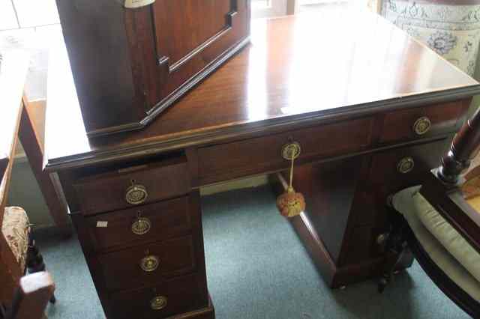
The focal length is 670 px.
Operator: depth from camera for the drawer front near (274,144)
Round it.
Robot: 1.8 meters
Operator: From the camera, how far is the tasseled key fob near (290,195)? Round it.
Robot: 1.9 meters
Operator: Which would be longer on a tape measure, the tasseled key fob near (290,195) or the drawer front near (274,144)?
Robot: the drawer front
Operator: Please report the distance between the lens and the chair leg near (393,248). Round it.
Robot: 2.1 meters
